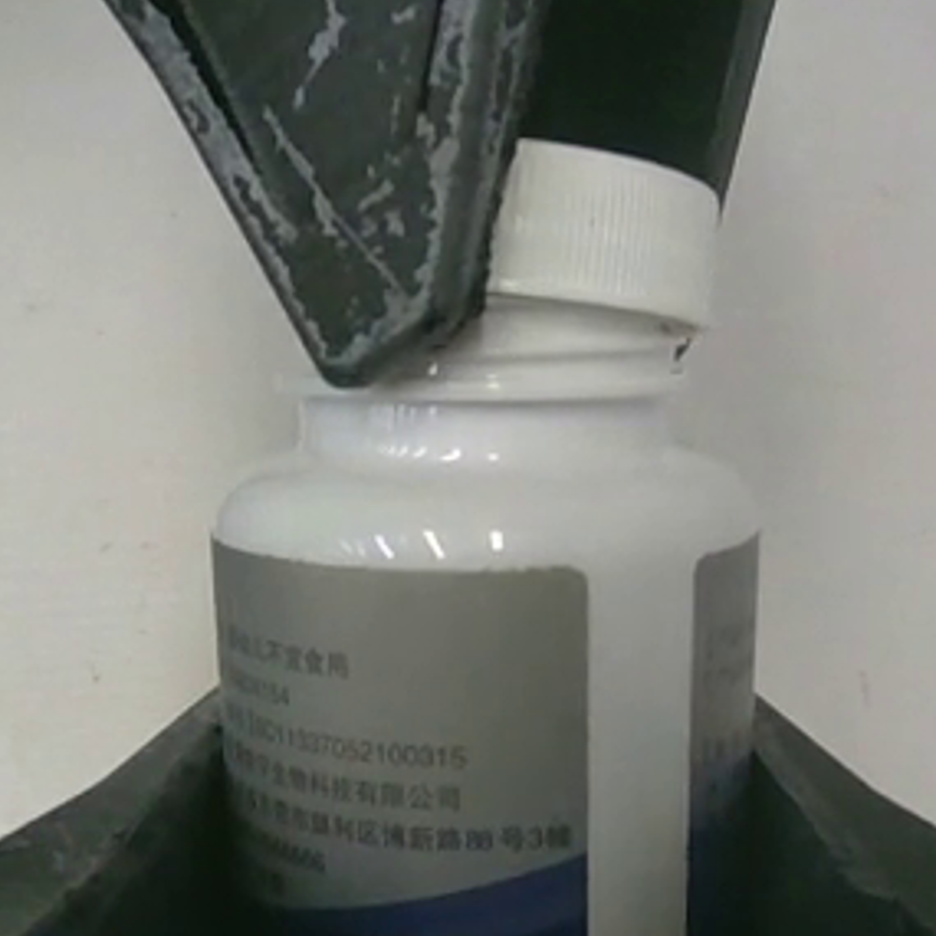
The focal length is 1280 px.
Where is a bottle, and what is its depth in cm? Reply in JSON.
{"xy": [487, 589], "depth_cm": 9.8}
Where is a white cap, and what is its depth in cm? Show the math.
Location: (599, 228)
Opposite edges: (596, 304), (620, 159)
Size in the image = √((620 − 596)² + (304 − 159)²) = 147 px
Real size ≈ 1.2 cm
Distance = focal length × real size / size in the image = 1280 × 1.2 / 147 = 10.4 cm
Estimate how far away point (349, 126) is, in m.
0.09
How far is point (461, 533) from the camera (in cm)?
9.9
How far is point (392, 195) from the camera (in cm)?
9.4
